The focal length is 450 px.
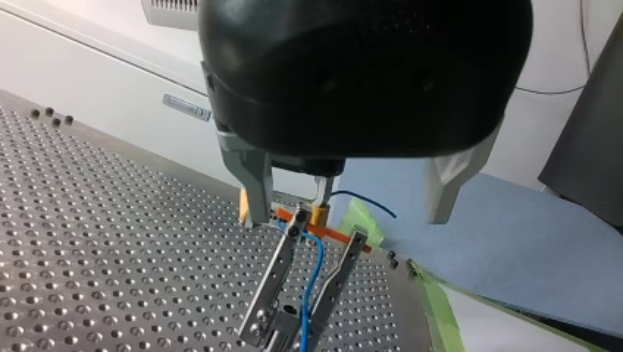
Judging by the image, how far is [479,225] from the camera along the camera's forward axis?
865 mm

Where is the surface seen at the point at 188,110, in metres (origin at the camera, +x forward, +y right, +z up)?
(1.094, -0.312, 0.194)

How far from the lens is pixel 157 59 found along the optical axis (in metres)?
1.067

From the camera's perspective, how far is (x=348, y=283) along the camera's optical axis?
51.4 centimetres

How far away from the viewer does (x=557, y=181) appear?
120.5 cm

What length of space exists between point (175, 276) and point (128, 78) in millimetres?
836

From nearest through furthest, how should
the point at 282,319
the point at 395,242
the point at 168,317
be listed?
the point at 282,319 < the point at 168,317 < the point at 395,242

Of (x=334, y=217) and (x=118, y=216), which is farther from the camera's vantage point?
(x=334, y=217)

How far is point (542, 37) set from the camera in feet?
3.848

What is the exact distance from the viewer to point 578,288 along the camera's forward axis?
2.483ft

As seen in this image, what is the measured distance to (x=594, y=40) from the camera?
1.171 metres

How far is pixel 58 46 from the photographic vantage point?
3.500ft

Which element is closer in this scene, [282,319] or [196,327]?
[282,319]

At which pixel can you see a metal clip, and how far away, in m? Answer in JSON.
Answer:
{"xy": [272, 282], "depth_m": 0.178}

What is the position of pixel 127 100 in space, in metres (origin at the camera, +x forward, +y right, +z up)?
(1.094, -0.462, 0.219)

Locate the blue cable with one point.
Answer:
(316, 270)

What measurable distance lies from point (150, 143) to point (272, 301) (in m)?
1.035

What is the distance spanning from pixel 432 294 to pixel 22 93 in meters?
1.089

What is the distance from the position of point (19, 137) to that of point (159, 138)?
0.603 metres
